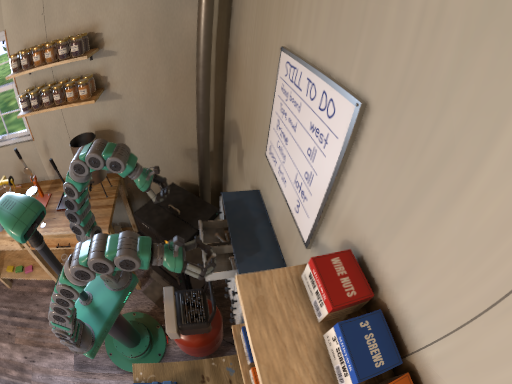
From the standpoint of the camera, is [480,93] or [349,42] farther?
[349,42]

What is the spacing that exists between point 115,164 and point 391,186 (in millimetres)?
773

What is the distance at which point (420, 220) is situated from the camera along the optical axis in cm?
26.5

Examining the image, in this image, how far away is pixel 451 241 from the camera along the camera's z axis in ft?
0.72

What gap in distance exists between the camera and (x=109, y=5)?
1055 millimetres

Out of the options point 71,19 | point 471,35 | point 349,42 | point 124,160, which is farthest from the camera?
point 71,19

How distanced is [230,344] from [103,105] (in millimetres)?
2048

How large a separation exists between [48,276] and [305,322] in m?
2.50

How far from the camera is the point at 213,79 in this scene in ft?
5.20

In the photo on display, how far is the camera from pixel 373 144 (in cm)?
34.3

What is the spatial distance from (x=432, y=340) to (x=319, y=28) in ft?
1.84

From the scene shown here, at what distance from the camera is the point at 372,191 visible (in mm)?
356

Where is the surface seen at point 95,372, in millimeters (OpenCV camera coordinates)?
(-1297, 1459, 1421)

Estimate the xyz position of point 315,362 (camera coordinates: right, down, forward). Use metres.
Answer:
(0.086, 0.246, 0.307)

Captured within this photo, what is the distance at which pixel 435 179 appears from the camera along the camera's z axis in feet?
0.78

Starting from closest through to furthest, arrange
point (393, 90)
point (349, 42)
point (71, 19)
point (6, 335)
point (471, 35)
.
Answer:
point (471, 35)
point (393, 90)
point (349, 42)
point (71, 19)
point (6, 335)

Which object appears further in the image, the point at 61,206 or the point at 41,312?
the point at 41,312

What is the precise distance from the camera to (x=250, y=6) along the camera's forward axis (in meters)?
0.89

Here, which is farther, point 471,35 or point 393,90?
point 393,90

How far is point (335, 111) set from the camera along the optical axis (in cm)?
41.0

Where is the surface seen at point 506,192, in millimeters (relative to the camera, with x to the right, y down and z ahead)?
(224, 0, 151)

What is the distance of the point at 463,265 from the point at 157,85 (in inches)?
69.05

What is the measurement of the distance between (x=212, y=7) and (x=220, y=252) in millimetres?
1214
